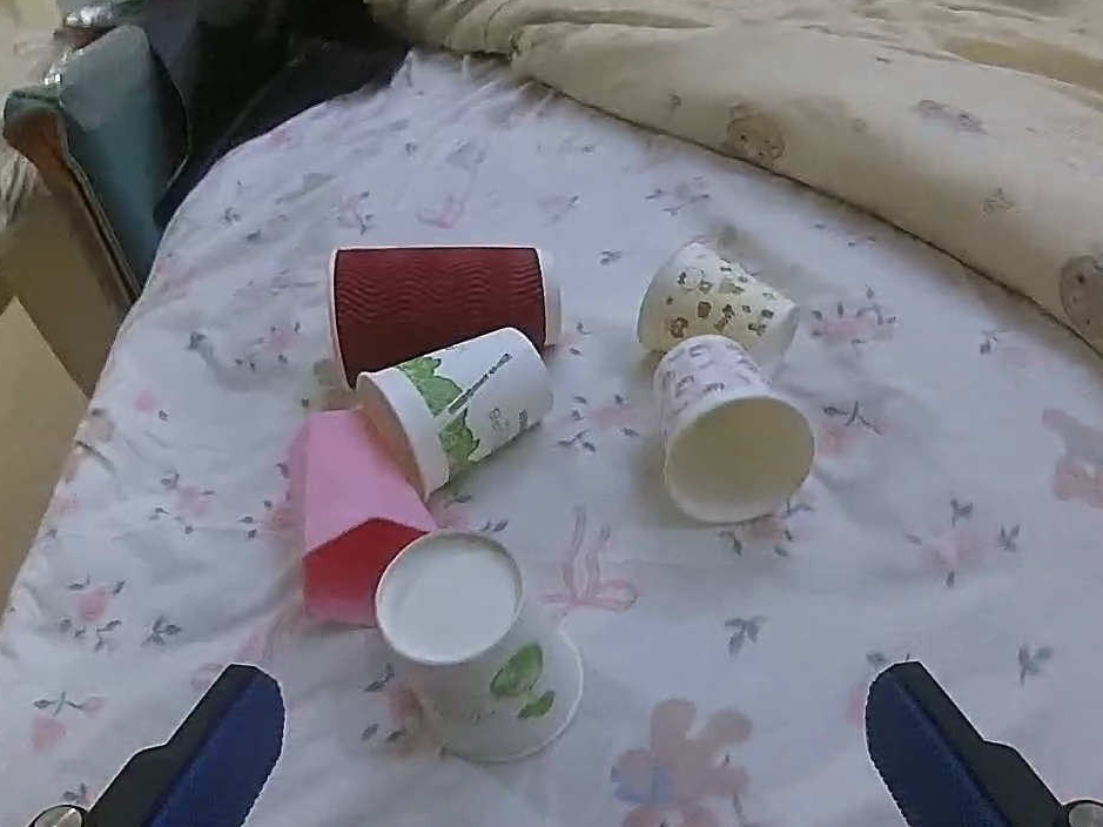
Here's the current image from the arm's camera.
<question>If your eyes travel up the frame, which of the red ribbed cup near (397, 302) or the pink-patterned cup near (742, 445) is the final one they meet?
Options: the pink-patterned cup | the red ribbed cup</question>
<answer>the red ribbed cup</answer>
<question>If a caption for this image read 'the pink-patterned cup near (742, 445) is on the left, the red ribbed cup near (397, 302) is on the right', would the caption contain an error?
Options: no | yes</question>
<answer>yes</answer>
<question>Copying the photo's arrangement of the red ribbed cup near (397, 302) and the pink-patterned cup near (742, 445) onto a shelf, which side would the red ribbed cup near (397, 302) occupy, right or left?
Options: left | right</question>
<answer>left</answer>
